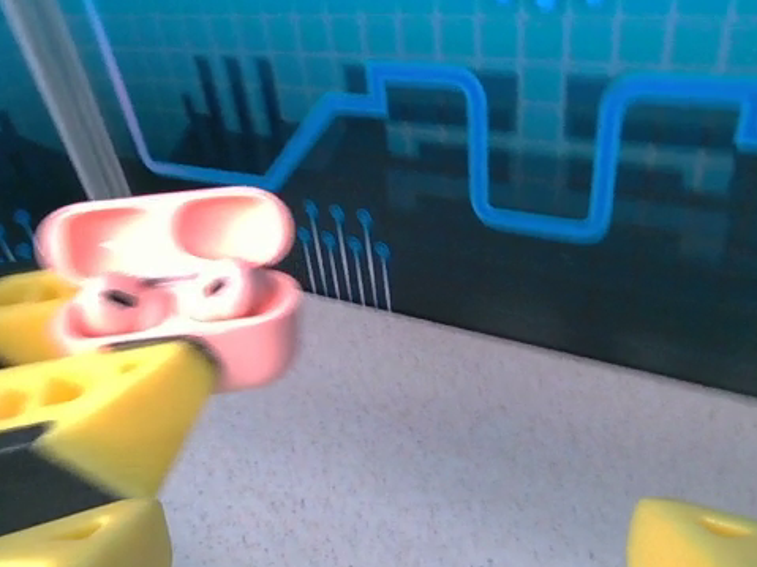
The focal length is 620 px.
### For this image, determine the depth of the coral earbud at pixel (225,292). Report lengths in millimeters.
About 152 mm from the camera.

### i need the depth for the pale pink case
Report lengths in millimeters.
Approximately 159 mm.

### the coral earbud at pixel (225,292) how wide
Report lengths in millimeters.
Maybe 15 mm.

